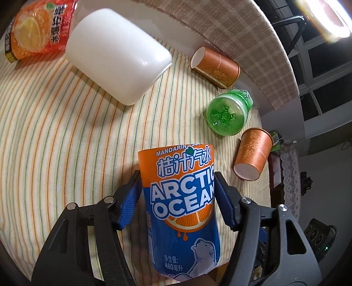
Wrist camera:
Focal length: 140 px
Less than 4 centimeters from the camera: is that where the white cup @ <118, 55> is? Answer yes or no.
No
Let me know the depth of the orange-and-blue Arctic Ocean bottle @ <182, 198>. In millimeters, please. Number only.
82
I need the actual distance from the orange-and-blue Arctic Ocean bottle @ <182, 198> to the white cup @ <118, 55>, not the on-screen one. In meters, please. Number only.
0.116
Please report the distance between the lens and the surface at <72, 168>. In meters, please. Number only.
0.094
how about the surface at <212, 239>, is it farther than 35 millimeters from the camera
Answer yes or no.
Yes
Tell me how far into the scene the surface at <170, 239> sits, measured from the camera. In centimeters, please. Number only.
7.5
